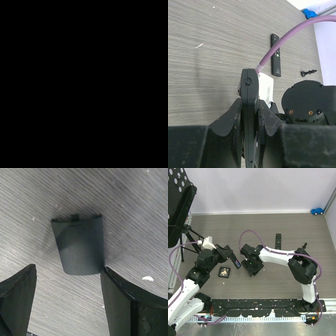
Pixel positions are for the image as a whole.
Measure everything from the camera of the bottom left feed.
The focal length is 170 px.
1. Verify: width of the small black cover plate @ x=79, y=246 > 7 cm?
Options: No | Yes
No
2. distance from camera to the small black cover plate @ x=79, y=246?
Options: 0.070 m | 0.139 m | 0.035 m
0.139 m
